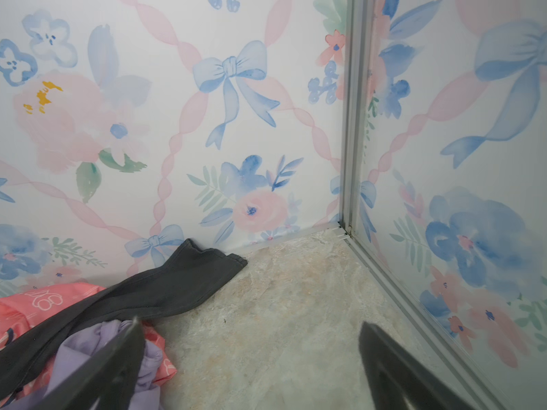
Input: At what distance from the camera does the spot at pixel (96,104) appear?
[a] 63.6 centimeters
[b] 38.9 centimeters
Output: b
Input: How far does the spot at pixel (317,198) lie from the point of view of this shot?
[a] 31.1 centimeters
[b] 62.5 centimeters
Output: b
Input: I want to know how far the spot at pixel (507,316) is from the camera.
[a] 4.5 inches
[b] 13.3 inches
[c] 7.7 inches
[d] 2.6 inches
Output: b
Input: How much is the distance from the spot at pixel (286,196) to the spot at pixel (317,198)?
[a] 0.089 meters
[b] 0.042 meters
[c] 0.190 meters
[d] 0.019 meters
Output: a
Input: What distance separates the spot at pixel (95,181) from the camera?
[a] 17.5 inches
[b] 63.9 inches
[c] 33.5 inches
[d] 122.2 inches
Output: a
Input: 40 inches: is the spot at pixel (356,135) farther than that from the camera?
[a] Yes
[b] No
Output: b
